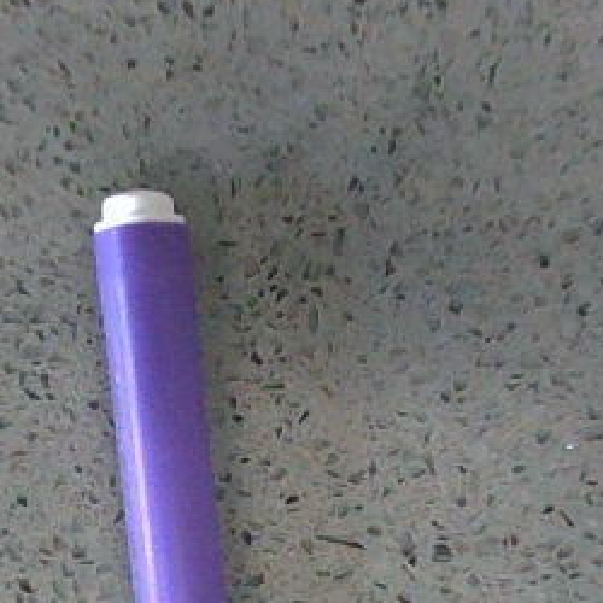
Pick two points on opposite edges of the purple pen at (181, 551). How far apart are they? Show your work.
Real span ≈ 1.4 cm
Opposite edges: (131, 557), (220, 548)
Span in pixels = √((220 - 131)² + (557 - 548)²) = 89 px
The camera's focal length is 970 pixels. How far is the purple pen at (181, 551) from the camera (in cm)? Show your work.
Distance from the camera = focal length × real span / span in pixels = 970 × 1.4 / 89 = 15.3 cm
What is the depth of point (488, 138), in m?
0.16
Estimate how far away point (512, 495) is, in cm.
16.2
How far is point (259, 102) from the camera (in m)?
0.17
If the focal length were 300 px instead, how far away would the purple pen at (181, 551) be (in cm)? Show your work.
Distance from the camera = focal length × real span / span in pixels = 300 × 1.4 / 89 = 4.7 cm
